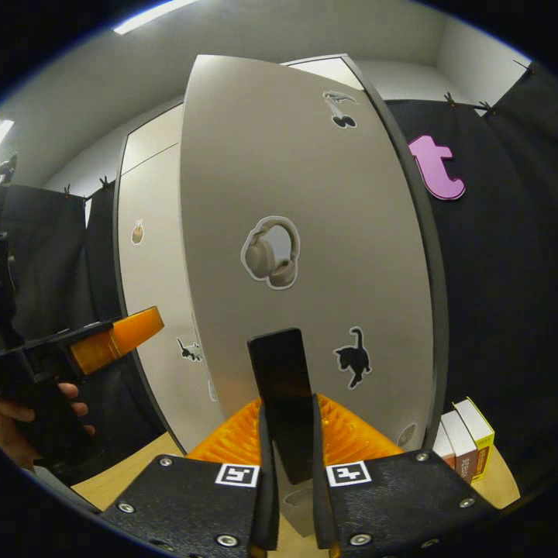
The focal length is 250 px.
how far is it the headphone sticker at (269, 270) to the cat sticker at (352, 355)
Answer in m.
The segment joining the headphone sticker at (269, 270) and the cat sticker at (352, 355) has a length of 0.105 m.
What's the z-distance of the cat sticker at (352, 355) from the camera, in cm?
The range from the camera to the cat sticker at (352, 355) is 19.4 cm.
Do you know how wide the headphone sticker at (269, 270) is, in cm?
The headphone sticker at (269, 270) is roughly 4.1 cm across.
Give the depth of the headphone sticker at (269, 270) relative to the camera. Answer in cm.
The distance between the lens and the headphone sticker at (269, 270) is 16.6 cm.
